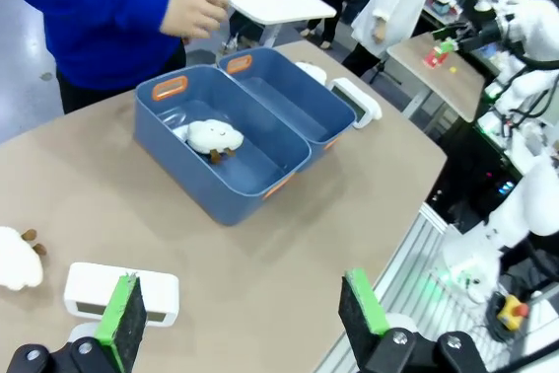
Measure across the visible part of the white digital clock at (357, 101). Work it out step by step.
True span ~ 13.4 cm
Edges: (341, 78), (370, 121)
Apparent span = sqrt((370 - 341)**2 + (121 - 78)**2) = 52 px
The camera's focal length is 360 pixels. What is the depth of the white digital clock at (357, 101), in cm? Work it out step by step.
Distance = focal length * true span / apparent span = 360 * 13.4 / 52 = 92.8 cm
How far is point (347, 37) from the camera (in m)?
3.677
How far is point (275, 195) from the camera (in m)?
0.642
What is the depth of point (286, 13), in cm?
126.0
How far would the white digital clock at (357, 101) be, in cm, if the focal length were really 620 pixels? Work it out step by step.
Distance = focal length * true span / apparent span = 620 * 13.4 / 52 = 159.8 cm
